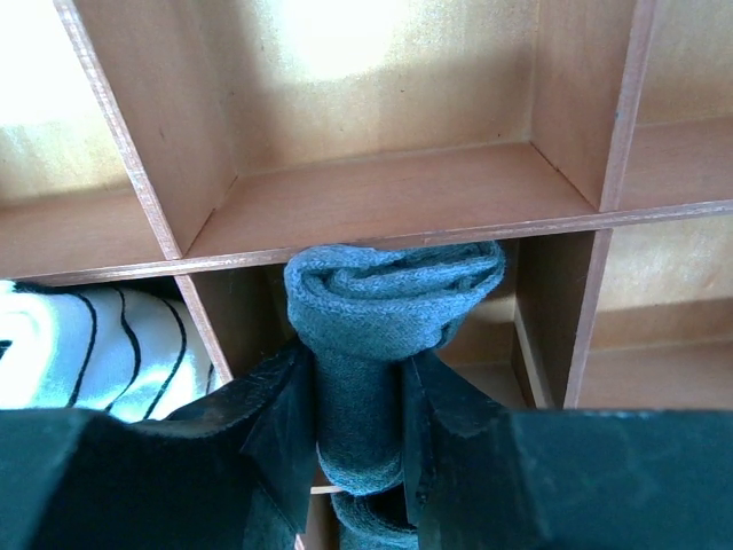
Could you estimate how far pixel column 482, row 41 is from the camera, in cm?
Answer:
~10.6 centimeters
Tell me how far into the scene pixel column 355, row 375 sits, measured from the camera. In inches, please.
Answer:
~4.1 inches
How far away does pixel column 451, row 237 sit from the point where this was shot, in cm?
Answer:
~8.7 centimeters
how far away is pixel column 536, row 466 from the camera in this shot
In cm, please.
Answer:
~3.1 centimeters
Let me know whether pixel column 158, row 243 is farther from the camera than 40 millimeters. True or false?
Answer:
true
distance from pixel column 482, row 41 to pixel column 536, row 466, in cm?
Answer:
~10.2 centimeters
